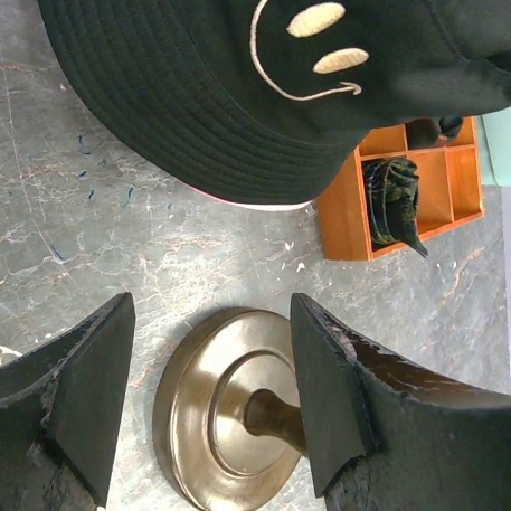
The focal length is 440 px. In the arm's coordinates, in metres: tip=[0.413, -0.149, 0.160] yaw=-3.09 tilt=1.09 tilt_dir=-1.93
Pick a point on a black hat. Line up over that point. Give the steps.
Black hat: pixel (244, 82)
Spot straight below the gripper: (65, 289)
Offset right in the image ≈ 0.026 m
Offset up in the image ≈ 0.088 m
Image right, in the arm's axes = (cos(yaw), sin(yaw)) = (cos(-3.09), sin(-3.09)) = (-0.999, -0.052)
Image up, in the arm's axes = (-sin(yaw), cos(yaw)) = (0.052, -0.999)
Move = offset right × image right + offset up × image up = 0.026 × (-0.999, -0.052) + 0.088 × (0.052, -0.999) = (-0.021, -0.089) m
New position = tip + move = (0.413, -0.149) + (-0.021, -0.089) = (0.392, -0.238) m
Distance to move = √((-0.021)² + (-0.089)²) = 0.091 m
Lined up before moving (within 0.02 m)? 0.091 ≥ 0.02, so no
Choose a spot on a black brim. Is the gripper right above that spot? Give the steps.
Black brim: pixel (132, 62)
Spot straight below the gripper: (65, 289)
Offset right in the image ≈ -0.010 m (measured in the arm's xy plane; from this camera angle, the point appears right of the landing spot)
Offset up in the image ≈ 0.098 m
Image right, in the arm's axes = (cos(yaw), sin(yaw)) = (cos(-3.09), sin(-3.09)) = (-0.999, -0.052)
Image up, in the arm's axes = (-sin(yaw), cos(yaw)) = (0.052, -0.999)
Move = offset right × image right + offset up × image up = -0.010 × (-0.999, -0.052) + 0.098 × (0.052, -0.999) = (0.015, -0.097) m
New position = tip + move = (0.413, -0.149) + (0.015, -0.097) = (0.428, -0.246) m
Distance to move = √(0.015² + (-0.097)²) = 0.098 m
Lined up (within 0.02 m)? 0.098 ≥ 0.02, so no
